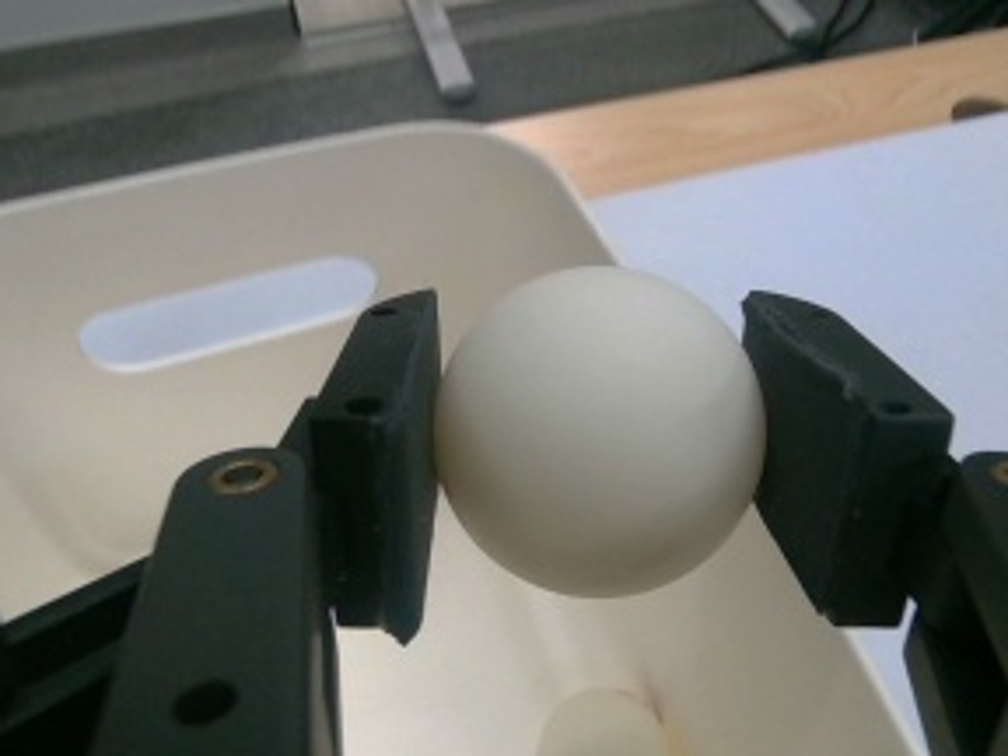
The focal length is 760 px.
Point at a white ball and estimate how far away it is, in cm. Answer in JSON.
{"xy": [600, 428], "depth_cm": 9.5}
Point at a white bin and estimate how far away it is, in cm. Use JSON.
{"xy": [12, 435], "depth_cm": 21.6}
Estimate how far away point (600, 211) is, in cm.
39.5
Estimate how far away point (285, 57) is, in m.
1.637
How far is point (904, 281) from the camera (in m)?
0.373
